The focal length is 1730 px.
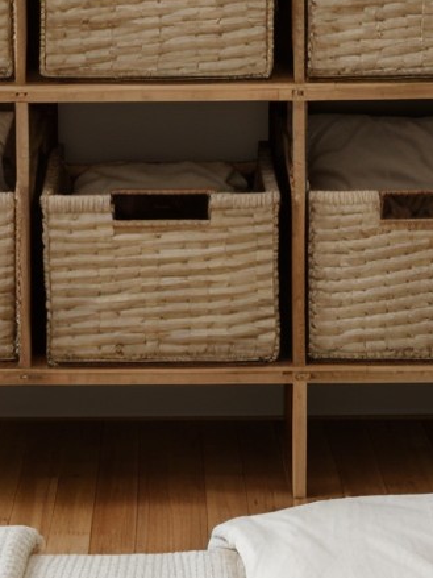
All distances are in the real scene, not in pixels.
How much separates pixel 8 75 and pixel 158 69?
25cm

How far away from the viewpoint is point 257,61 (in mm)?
2913

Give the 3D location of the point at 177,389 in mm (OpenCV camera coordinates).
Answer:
(-80, 203, 3518)

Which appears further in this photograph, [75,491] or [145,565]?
[75,491]

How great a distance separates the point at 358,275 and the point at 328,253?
0.21 ft

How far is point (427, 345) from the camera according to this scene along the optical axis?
2997 mm

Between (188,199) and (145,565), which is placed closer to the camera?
(145,565)

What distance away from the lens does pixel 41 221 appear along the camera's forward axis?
10.1ft

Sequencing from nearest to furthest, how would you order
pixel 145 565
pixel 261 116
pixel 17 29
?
1. pixel 145 565
2. pixel 17 29
3. pixel 261 116

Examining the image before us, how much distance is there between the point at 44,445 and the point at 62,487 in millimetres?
231

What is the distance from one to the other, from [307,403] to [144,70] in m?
0.84

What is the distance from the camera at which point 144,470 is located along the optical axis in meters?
3.24

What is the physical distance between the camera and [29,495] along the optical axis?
3113 mm

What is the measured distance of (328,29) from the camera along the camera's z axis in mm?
2896

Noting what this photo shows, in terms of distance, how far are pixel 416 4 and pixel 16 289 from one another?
827 mm

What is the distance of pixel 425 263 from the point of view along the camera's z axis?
296 cm

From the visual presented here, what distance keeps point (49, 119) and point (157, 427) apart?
26.4 inches

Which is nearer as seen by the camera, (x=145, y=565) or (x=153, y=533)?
(x=145, y=565)

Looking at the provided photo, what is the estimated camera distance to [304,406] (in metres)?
2.98

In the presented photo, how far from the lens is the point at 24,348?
2971 millimetres

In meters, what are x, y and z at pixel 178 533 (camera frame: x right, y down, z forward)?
(-0.06, 0.41, 2.94)

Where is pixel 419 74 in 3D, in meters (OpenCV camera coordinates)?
(0.34, -0.36, 2.92)

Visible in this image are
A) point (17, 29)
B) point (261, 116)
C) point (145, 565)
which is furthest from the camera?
point (261, 116)
